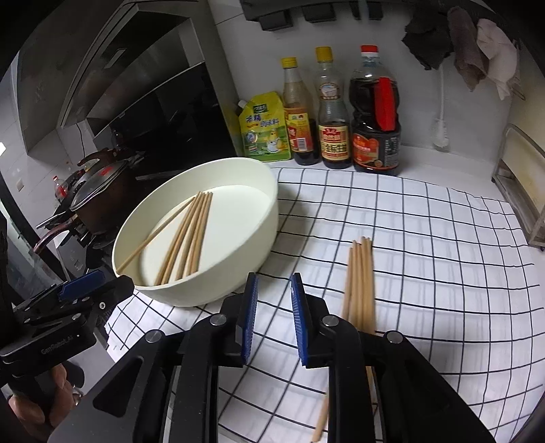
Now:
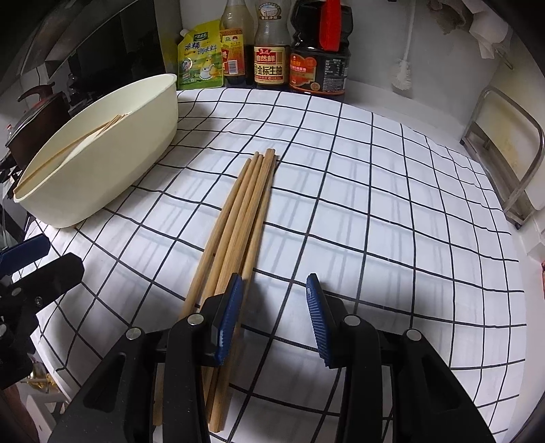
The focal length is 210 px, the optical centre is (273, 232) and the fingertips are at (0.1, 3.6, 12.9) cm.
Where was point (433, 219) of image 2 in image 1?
[475, 272]
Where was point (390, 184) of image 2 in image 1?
[446, 251]
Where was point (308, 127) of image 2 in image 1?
[382, 208]
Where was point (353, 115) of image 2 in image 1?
[412, 190]
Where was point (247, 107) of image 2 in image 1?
[328, 190]
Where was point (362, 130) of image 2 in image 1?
[421, 203]
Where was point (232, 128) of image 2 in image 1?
[324, 214]
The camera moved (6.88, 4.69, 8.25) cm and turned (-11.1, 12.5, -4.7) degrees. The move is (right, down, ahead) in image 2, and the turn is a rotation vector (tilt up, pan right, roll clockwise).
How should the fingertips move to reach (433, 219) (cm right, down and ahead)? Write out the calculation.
Same point in image 1: (475, 272)
Lens distortion: too large to triangulate
Estimated depth ≈ 16.8 cm
Right of the camera ≈ 16.2 cm
Down from the camera ≈ -1.3 cm
From the fingertips = (right, down, depth) - fingertips = (16.2, -1.3, 16.8) - (0.1, 3.6, 12.9) = (16.1, -4.9, 3.9) cm
Is that point where the fingertips would close? no
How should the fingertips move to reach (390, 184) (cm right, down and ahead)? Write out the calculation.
Same point in image 1: (446, 251)
Lens distortion: too large to triangulate
Estimated depth ≈ 19.4 cm
Right of the camera ≈ 12.5 cm
Down from the camera ≈ -5.1 cm
From the fingertips = (right, down, depth) - fingertips = (12.5, -5.1, 19.4) - (0.1, 3.6, 12.9) = (12.4, -8.7, 6.5) cm
Is that point where the fingertips would close? no
